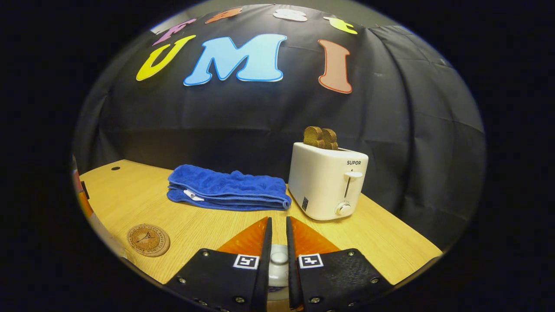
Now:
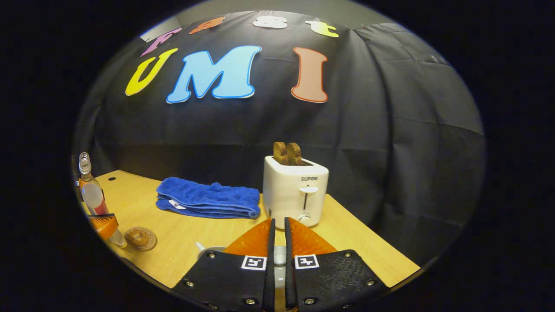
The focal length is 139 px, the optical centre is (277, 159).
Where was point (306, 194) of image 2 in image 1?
[349, 179]
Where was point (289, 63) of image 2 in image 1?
[315, 53]
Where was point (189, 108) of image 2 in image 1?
[210, 90]
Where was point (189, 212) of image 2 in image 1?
[209, 204]
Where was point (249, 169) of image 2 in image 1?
[272, 157]
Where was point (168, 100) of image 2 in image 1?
[185, 83]
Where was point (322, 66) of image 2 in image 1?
[346, 59]
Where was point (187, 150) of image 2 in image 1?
[206, 135]
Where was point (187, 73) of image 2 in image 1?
[207, 57]
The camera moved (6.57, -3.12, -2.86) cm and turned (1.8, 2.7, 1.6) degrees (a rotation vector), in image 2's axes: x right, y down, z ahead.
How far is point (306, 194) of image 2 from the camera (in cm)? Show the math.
Same point in image 1: (349, 179)
Lens distortion: too large to triangulate
Depth by eye ≈ 26.9 cm
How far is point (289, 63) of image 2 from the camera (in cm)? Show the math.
Same point in image 1: (315, 53)
Lens distortion: too large to triangulate
Depth by eye ≈ 42.1 cm
